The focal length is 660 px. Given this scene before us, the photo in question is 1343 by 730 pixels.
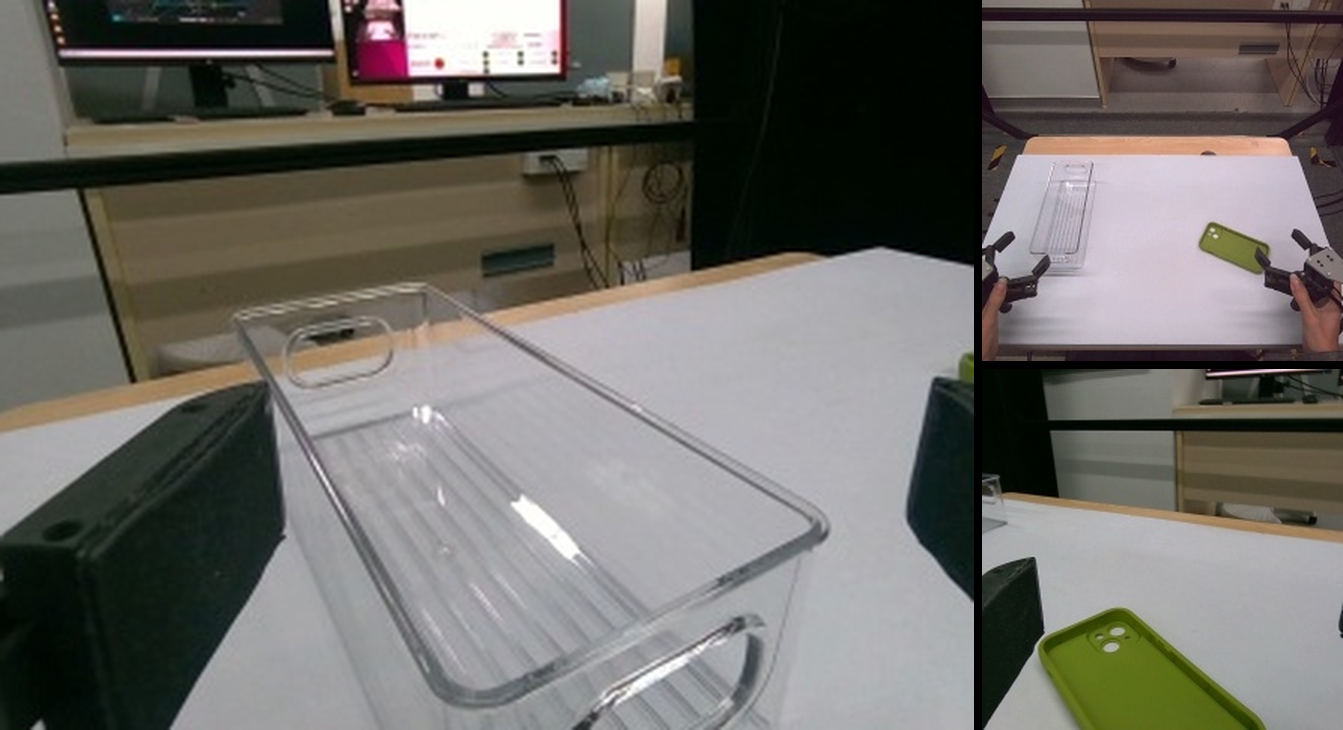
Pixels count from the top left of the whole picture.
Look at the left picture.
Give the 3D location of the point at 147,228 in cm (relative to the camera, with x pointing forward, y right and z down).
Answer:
(132.6, -66.3, -26.6)

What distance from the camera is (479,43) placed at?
1798 millimetres

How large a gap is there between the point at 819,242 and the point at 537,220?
683 mm

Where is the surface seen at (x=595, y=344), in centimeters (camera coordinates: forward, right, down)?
(46.5, 7.7, -1.4)

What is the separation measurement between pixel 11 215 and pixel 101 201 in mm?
143

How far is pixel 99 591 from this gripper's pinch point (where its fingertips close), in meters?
0.074

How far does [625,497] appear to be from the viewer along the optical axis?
0.220m

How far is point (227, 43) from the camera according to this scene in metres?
1.612

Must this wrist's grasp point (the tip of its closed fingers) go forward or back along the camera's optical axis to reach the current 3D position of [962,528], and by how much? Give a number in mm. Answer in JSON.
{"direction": "back", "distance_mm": 37}

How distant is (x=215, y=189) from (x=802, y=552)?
1.416m

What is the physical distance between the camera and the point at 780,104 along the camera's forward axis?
55.29 inches

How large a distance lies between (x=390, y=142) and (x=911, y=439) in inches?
39.78

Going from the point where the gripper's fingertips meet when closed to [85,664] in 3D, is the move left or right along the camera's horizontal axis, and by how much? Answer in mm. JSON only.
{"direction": "left", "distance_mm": 51}

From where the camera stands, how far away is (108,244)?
1.294 metres

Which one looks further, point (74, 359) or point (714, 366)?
point (74, 359)

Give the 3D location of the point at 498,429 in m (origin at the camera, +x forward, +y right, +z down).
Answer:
(0.303, 0.005, 0.030)

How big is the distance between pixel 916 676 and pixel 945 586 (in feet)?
0.165

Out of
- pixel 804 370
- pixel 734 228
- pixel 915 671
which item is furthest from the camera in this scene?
pixel 734 228

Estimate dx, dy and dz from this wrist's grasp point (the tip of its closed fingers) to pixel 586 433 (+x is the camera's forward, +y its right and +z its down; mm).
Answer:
(121, 20, 17)

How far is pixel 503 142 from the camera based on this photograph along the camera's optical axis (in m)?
1.235

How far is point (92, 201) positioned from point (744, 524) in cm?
139.3

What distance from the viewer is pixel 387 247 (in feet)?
5.110

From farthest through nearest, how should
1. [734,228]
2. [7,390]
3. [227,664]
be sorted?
[734,228]
[7,390]
[227,664]

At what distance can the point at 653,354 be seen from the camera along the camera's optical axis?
44.4 centimetres

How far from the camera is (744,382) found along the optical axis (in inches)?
15.59

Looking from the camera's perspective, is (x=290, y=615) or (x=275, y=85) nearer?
(x=290, y=615)
